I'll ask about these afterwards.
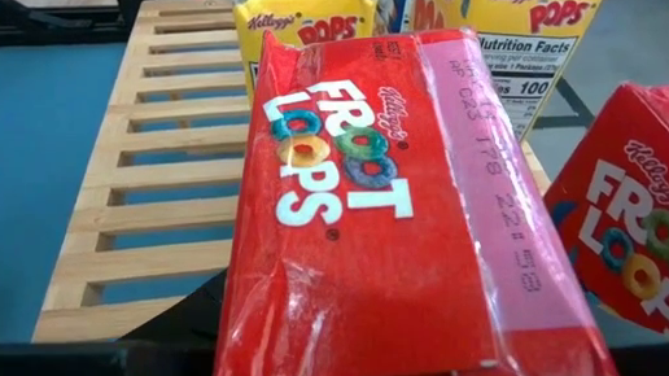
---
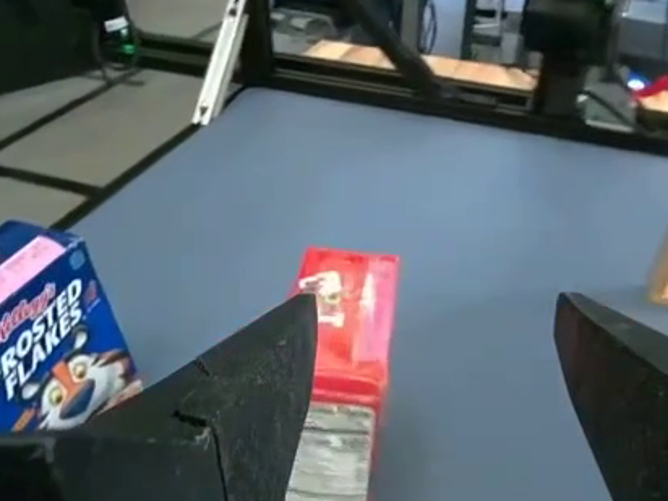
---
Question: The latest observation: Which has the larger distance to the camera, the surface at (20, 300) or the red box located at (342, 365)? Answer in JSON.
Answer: {"value": "surface at (20, 300)"}

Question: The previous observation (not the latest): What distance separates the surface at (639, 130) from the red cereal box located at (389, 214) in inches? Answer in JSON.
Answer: {"value_in": 2.4}

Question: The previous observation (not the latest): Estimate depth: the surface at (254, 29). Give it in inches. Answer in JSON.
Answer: {"value_in": 4.7}

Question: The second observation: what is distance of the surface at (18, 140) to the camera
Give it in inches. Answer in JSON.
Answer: {"value_in": 90.8}

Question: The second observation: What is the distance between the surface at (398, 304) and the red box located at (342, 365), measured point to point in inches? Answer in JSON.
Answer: {"value_in": 7.7}

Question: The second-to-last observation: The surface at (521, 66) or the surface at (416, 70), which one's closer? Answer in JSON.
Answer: {"value": "surface at (416, 70)"}

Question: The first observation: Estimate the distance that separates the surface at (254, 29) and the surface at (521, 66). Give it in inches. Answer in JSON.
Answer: {"value_in": 3.7}

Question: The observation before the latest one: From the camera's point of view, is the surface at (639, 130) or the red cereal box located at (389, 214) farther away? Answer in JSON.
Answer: {"value": "surface at (639, 130)"}

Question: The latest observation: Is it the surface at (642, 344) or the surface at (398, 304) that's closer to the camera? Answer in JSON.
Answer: {"value": "surface at (642, 344)"}

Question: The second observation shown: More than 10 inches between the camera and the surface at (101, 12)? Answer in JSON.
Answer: {"value": true}

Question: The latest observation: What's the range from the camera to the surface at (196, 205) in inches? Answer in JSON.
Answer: {"value_in": 18.8}

